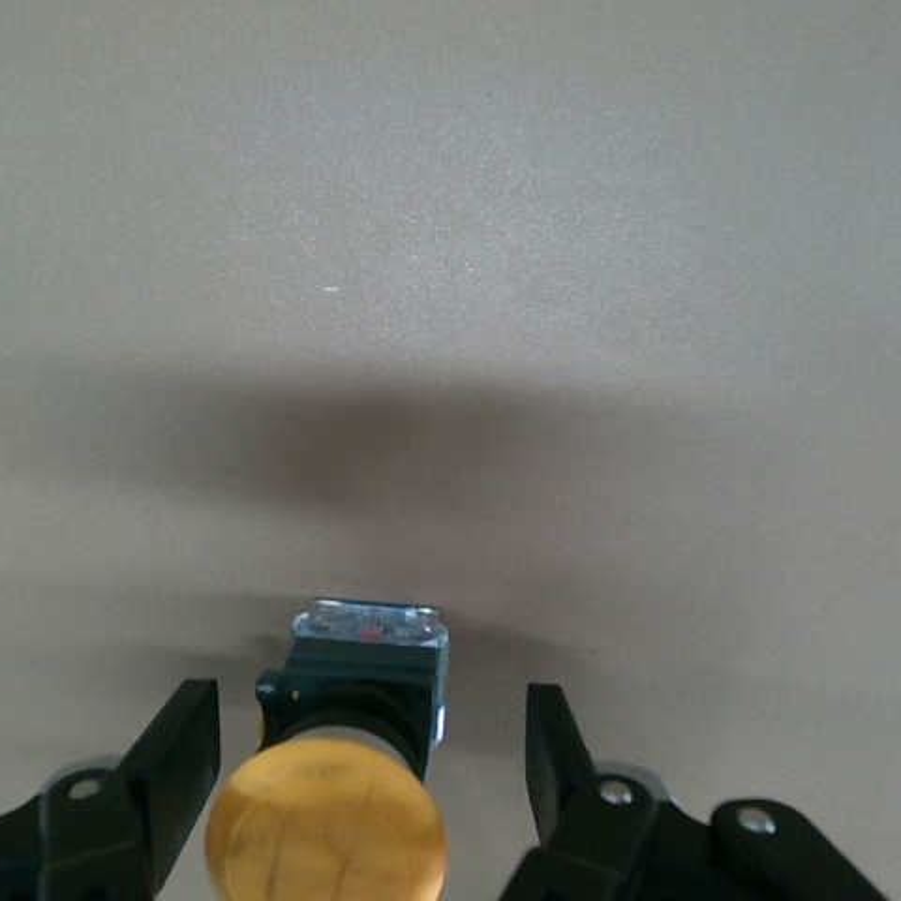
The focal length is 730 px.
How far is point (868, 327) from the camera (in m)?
0.18
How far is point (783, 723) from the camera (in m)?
0.19
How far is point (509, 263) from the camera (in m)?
0.17
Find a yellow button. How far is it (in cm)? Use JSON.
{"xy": [325, 845], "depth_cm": 11.1}
